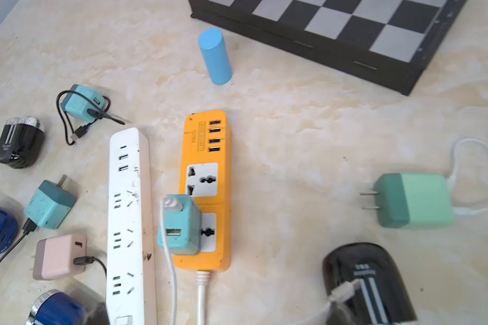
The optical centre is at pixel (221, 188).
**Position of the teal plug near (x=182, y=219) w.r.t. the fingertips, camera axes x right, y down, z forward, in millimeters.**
(-28, -22, 99)

